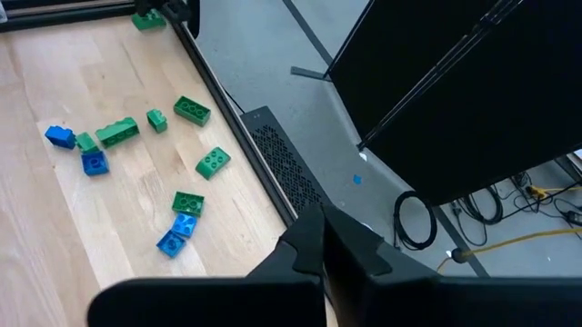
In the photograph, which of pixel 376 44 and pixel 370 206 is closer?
pixel 376 44

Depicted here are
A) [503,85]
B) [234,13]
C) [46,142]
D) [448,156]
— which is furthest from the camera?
[234,13]

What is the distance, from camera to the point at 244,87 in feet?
5.669

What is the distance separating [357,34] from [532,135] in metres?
0.948

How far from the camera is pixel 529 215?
1961 mm

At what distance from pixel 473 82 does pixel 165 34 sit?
1.058 m

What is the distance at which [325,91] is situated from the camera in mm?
1900

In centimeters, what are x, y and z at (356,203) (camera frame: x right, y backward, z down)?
(34.4, -161.4, 20.0)

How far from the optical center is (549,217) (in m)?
2.010

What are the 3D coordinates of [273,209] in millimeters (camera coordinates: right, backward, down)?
(-37, -559, 81)

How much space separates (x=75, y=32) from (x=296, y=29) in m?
1.703

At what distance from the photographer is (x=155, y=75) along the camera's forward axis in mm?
606

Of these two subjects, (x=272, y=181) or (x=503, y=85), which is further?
(x=503, y=85)

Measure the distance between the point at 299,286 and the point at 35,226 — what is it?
1.858 ft

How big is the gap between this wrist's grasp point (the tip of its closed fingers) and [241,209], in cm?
44.9

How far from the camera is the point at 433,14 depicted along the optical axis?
3.766ft

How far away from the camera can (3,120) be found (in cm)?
48.8

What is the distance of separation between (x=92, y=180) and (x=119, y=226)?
0.094 metres

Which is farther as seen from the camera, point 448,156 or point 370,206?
point 370,206

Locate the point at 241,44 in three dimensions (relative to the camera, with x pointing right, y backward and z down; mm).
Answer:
(-325, -1864, -768)

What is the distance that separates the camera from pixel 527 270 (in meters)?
1.770

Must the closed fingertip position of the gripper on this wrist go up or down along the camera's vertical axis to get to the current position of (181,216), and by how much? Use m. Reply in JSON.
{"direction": "down", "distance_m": 0.065}

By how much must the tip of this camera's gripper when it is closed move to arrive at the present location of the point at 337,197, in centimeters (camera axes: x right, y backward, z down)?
(23.2, -148.8, 15.0)

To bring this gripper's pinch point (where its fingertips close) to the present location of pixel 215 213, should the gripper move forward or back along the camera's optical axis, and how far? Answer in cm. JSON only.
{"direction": "forward", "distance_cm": 41.6}

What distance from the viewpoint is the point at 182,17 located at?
58.0 cm

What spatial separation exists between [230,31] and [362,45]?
0.863m

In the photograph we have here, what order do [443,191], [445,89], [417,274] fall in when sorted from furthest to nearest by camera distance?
[443,191] → [445,89] → [417,274]
